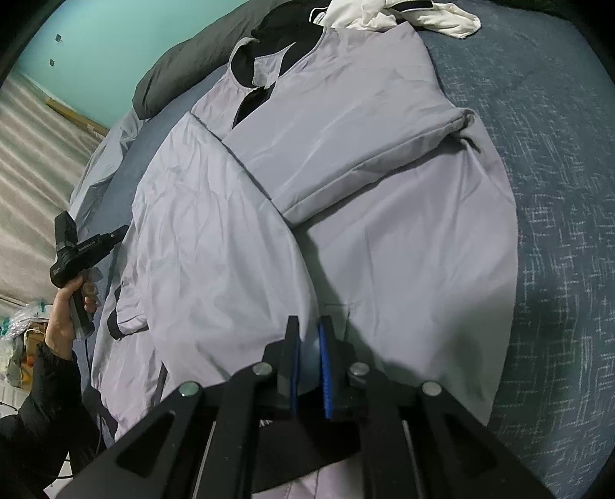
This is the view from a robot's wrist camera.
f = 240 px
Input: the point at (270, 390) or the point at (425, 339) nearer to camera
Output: The point at (270, 390).
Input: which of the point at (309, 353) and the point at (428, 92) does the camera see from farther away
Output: The point at (428, 92).
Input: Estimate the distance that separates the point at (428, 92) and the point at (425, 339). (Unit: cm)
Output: Roughly 16.9 cm.
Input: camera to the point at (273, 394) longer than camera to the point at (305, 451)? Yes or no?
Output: No.
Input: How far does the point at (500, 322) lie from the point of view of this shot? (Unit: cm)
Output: Roughly 7.9 cm.
